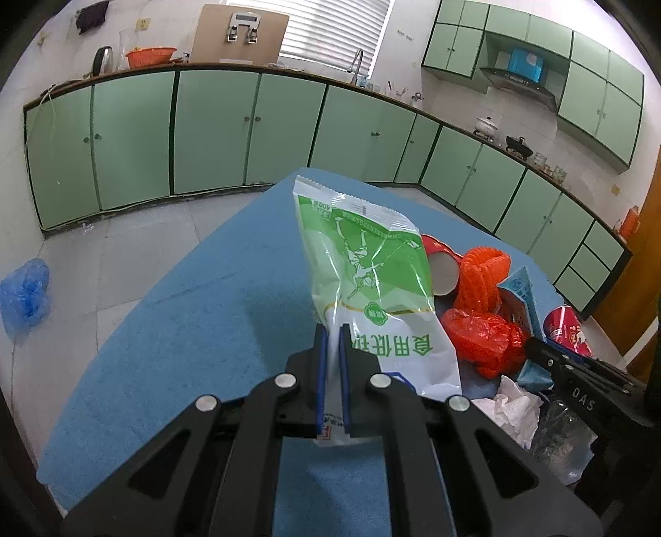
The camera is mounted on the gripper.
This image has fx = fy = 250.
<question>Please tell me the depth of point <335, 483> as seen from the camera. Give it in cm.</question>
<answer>10.9cm.</answer>
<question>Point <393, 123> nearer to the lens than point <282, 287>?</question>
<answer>No.</answer>
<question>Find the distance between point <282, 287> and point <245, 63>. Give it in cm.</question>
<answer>152.6cm.</answer>
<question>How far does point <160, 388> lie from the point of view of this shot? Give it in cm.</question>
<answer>12.4cm.</answer>
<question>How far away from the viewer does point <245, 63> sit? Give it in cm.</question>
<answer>103.0cm.</answer>
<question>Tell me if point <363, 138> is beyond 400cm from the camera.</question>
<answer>No.</answer>
